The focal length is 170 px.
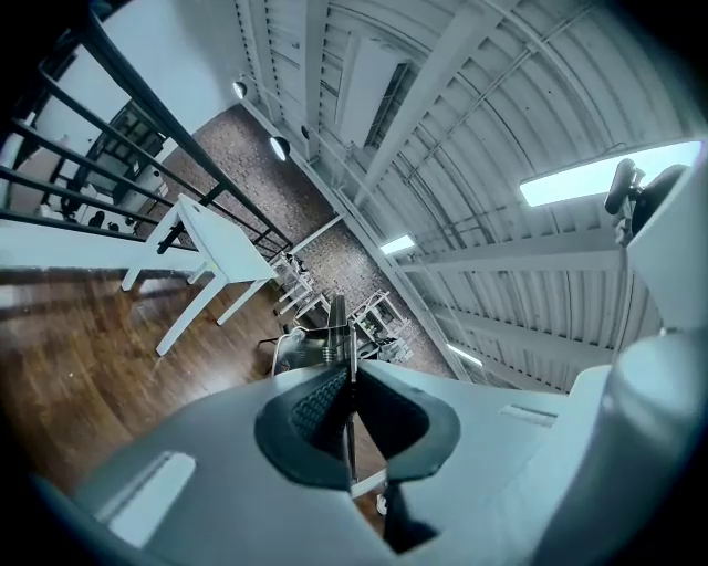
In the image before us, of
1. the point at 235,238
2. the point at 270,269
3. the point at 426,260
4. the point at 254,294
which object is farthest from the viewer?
the point at 426,260

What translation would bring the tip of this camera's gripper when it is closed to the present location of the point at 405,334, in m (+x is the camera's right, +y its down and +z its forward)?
(1.578, 1.579, 4.633)

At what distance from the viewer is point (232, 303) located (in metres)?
1.813

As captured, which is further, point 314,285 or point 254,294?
point 314,285

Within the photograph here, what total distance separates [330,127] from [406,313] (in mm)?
5028

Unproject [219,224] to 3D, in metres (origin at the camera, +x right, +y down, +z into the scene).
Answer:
(-0.921, -0.384, 0.948)

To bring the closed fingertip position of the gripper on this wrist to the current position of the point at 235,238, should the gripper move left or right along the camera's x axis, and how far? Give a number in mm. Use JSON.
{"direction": "left", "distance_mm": 900}

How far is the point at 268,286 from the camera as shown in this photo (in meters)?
3.401

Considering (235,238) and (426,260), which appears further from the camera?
(426,260)

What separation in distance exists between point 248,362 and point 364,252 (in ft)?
12.074

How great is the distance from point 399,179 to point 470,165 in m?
1.267

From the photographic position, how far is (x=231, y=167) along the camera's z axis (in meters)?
3.612

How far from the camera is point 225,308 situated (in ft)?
5.244

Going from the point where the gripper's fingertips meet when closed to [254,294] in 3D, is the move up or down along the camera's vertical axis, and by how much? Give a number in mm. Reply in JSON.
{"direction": "down", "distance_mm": 191}

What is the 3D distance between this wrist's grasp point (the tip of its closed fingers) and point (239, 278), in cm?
90.2

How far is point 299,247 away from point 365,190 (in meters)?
2.057

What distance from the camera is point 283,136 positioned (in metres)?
3.835

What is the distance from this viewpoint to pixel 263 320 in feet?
7.448

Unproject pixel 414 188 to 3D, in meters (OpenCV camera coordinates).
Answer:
(0.978, -1.456, 2.362)

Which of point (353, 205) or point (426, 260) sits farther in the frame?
point (353, 205)

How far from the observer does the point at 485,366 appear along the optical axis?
3.489 meters

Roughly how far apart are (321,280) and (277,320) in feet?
5.789

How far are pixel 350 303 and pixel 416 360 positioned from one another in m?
2.933

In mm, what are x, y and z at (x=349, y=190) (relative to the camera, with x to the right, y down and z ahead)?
(-89, -2313, 3999)

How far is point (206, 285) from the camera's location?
4.976ft

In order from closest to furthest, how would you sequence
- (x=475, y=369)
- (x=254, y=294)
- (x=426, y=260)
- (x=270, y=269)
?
(x=270, y=269), (x=254, y=294), (x=426, y=260), (x=475, y=369)

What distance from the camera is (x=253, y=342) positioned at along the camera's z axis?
1.681 metres
